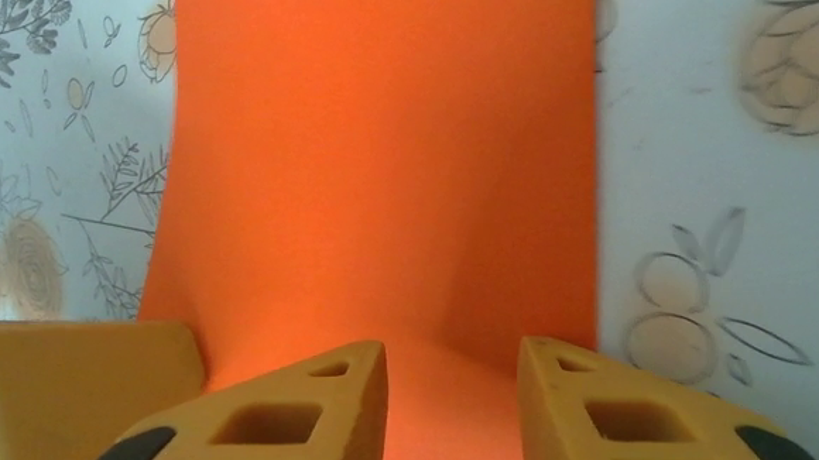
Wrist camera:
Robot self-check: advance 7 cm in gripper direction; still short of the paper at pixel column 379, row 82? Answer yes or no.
No.
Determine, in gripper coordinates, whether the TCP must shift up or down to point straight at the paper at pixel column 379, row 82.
Up.
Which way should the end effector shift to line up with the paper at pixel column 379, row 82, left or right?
Left.
